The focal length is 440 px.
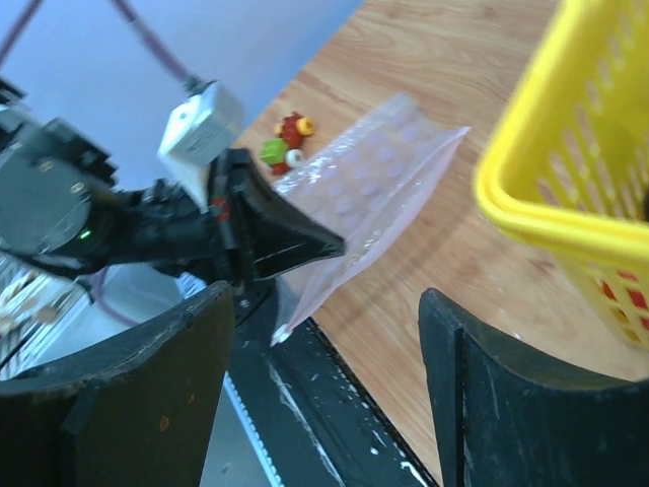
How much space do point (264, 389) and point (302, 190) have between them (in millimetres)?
282

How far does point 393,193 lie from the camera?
53.6cm

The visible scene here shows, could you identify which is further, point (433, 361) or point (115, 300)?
point (115, 300)

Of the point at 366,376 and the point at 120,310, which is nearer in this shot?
the point at 366,376

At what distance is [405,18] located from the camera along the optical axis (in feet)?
2.28

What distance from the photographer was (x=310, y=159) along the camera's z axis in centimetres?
65.4

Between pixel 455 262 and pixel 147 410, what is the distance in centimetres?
39.6

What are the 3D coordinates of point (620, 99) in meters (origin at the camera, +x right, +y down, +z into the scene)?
(0.170, -0.083, 0.240)

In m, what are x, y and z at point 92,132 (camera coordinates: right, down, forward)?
(-0.390, -0.188, 0.746)

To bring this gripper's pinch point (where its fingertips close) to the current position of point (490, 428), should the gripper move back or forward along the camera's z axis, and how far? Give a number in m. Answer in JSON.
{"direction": "back", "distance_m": 0.076}

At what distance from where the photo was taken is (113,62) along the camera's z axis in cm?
70.0

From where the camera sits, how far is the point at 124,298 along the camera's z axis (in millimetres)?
775

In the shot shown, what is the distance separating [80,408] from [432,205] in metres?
0.46

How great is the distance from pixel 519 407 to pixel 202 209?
270mm

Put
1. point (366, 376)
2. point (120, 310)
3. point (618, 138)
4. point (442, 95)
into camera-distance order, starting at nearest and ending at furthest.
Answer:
point (618, 138) < point (366, 376) < point (442, 95) < point (120, 310)

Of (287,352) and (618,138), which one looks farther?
(287,352)

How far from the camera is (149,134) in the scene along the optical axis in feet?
2.59

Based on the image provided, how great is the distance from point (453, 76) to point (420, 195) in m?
0.19

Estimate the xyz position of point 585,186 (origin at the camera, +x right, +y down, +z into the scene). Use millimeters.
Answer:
(144, -32, 233)

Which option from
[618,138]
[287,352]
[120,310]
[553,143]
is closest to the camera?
[553,143]

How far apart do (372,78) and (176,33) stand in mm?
335

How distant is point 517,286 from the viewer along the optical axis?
0.40 meters

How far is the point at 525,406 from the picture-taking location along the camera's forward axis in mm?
59

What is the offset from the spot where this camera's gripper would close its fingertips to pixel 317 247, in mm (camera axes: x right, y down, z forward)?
(-5, -14, 217)

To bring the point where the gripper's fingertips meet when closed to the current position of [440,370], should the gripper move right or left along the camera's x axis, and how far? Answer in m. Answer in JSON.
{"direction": "right", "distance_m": 0.030}

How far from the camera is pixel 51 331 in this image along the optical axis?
2.848 feet

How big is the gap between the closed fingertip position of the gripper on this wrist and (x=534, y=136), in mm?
121
